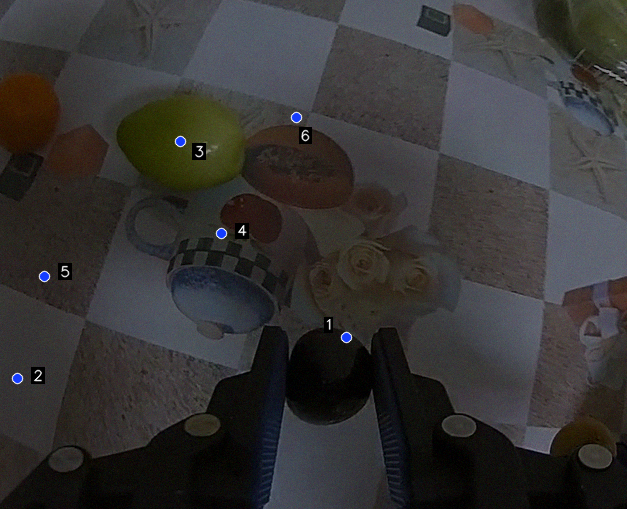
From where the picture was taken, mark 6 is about 21 centimeters away.
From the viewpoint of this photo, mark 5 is 17 centimeters away.
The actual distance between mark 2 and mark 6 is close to 18 centimeters.
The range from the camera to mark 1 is 12 centimeters.
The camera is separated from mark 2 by 16 centimeters.
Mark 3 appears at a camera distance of 17 centimeters.
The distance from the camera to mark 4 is 19 centimeters.
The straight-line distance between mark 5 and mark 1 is 14 centimeters.
